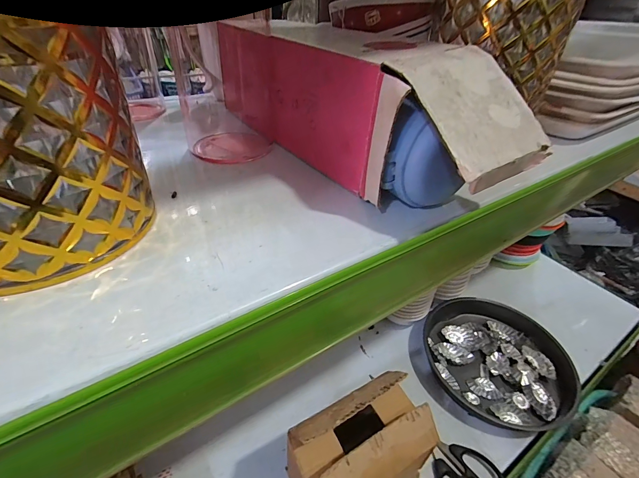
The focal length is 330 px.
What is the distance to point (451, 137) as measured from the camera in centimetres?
15.0

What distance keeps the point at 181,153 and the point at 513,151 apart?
0.219 metres

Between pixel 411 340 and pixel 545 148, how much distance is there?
427 millimetres

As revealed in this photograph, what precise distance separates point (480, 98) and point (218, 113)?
0.240 metres

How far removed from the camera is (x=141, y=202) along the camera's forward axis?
16.3 cm

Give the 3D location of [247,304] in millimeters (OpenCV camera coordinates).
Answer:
(-29, 27, 136)

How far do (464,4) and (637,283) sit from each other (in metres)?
1.969

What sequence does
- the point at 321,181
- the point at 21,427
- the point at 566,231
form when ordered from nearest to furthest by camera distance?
the point at 21,427 → the point at 321,181 → the point at 566,231

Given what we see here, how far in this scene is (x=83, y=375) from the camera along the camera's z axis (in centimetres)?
10.9

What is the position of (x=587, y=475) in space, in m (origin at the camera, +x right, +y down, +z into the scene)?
(0.333, 0.295, 0.416)

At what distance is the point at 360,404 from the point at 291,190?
0.736ft

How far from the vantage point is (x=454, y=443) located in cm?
44.1

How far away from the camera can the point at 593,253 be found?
1.700 m

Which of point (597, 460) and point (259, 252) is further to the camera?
point (597, 460)

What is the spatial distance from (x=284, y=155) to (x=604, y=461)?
0.564 m

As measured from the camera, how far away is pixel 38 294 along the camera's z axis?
0.134m

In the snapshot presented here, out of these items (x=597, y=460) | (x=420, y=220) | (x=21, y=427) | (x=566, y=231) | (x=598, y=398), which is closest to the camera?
(x=21, y=427)

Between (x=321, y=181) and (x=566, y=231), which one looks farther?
(x=566, y=231)

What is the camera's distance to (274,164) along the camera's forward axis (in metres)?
0.245

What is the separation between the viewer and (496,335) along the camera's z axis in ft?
1.826

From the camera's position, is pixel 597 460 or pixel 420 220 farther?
pixel 597 460

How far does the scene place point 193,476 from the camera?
0.385 metres

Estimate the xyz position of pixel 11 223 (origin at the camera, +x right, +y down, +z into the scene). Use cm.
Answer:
(-11.0, -0.6, 11.9)
